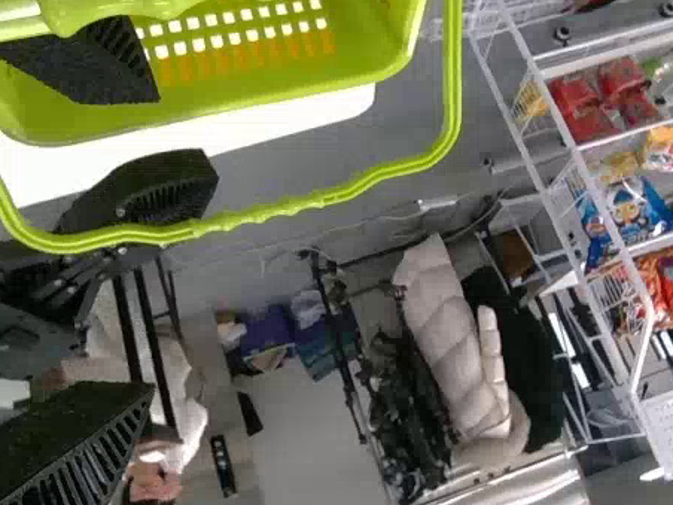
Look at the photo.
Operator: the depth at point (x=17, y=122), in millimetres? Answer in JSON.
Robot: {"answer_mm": 334}
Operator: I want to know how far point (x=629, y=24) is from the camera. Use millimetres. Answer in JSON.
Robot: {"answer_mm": 2142}
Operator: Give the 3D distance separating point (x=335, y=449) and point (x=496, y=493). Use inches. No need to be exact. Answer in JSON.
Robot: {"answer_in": 62}
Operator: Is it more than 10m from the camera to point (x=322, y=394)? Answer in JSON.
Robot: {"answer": false}
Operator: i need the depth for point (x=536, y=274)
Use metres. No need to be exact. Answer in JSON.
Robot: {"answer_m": 3.76}
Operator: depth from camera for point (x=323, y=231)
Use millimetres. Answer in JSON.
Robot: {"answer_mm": 3249}
